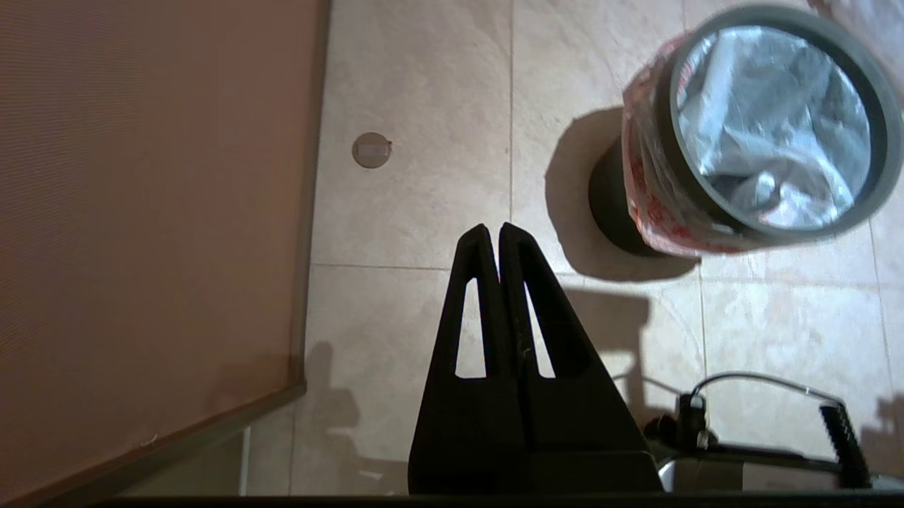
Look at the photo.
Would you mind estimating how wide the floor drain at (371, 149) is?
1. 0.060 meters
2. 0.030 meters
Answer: 1
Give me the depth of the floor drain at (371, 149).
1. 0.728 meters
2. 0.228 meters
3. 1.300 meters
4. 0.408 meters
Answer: 1
